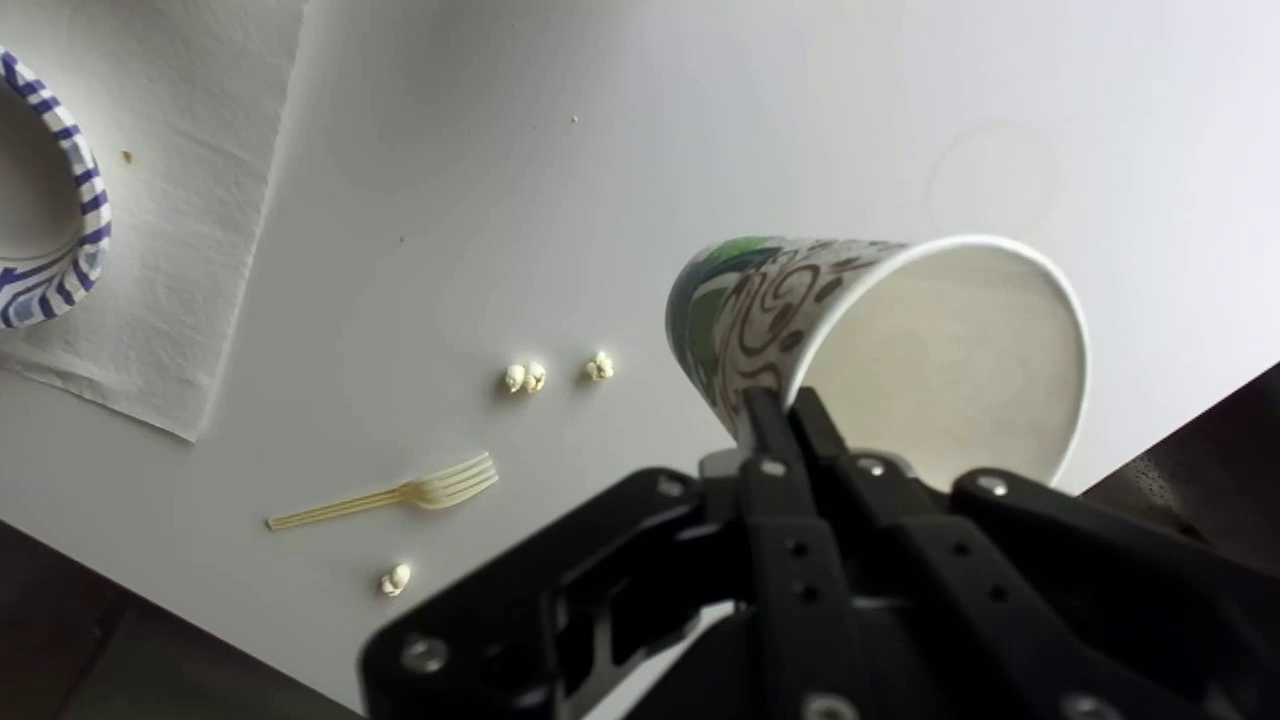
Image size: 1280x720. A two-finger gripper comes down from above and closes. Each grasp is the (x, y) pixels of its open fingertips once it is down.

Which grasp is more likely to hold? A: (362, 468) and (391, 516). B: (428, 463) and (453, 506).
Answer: B

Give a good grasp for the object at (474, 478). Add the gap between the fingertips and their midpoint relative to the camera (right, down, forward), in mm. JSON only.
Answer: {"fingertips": [[429, 460], [455, 508]], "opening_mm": 39, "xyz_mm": [-127, 76, 459]}

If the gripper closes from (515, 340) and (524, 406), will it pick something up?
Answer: Yes

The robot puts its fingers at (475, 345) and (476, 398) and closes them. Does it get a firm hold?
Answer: No

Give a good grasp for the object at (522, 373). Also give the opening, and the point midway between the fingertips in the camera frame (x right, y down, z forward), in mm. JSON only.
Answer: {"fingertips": [[526, 400], [527, 347]], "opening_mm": 35, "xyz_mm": [-69, 6, 427]}

